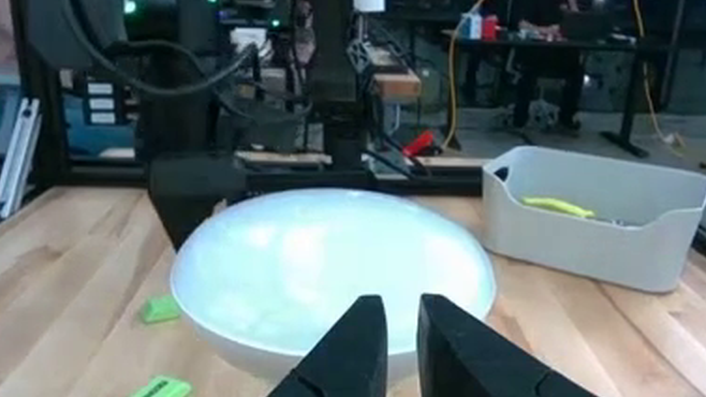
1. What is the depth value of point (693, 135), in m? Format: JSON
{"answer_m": 4.220}
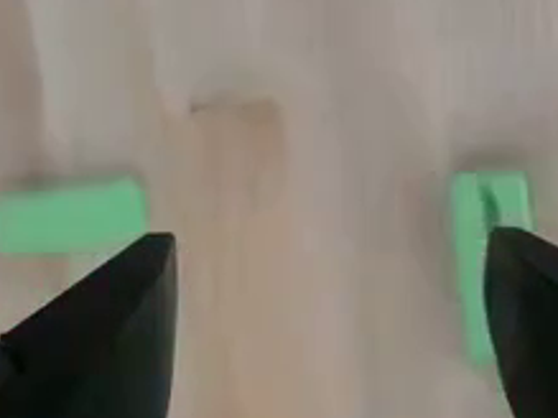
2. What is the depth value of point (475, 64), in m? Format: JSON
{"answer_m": 0.237}
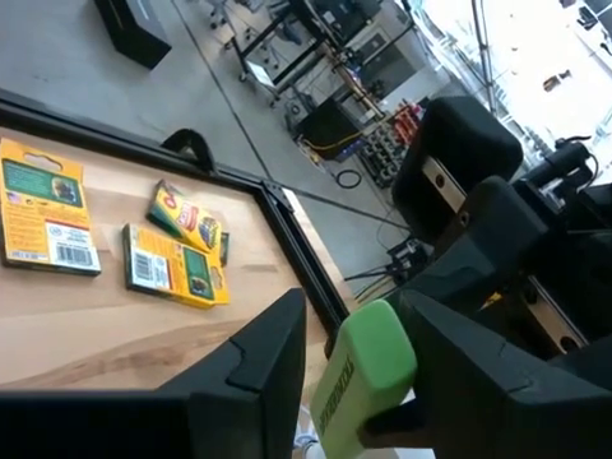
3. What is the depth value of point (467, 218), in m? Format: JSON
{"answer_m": 0.148}
